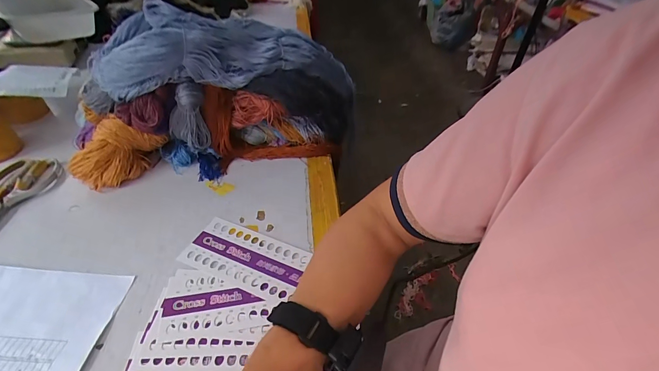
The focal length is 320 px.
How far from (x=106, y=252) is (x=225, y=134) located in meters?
0.254

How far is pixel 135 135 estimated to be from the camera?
1.808 ft

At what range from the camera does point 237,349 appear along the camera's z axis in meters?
0.360

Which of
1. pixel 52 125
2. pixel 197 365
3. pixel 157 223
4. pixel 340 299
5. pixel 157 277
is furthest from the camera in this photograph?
pixel 52 125

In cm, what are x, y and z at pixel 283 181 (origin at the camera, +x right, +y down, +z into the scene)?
(-8.0, -0.6, 56.2)

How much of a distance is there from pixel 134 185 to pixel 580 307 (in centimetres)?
61.4

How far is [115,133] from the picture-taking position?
21.35 inches

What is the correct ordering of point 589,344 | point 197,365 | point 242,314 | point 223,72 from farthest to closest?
point 223,72 > point 242,314 > point 197,365 > point 589,344

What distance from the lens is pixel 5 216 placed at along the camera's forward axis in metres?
0.510

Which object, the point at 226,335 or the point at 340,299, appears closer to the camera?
the point at 340,299

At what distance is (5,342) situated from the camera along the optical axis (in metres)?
0.370

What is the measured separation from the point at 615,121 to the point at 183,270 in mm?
460

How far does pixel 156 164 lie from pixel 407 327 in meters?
0.864

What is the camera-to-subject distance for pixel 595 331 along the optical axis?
165 mm

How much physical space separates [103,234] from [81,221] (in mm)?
56

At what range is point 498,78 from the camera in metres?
2.362

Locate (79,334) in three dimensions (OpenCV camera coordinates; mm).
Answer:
(-287, 171, 374)

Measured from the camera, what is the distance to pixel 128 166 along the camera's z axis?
1.848 ft

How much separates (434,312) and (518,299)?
3.147ft

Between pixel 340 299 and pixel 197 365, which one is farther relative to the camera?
pixel 197 365

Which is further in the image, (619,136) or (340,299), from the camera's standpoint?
(340,299)

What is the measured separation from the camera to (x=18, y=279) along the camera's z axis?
0.427 metres

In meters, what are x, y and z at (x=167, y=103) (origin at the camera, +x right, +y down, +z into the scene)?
(-0.266, -0.135, 0.535)
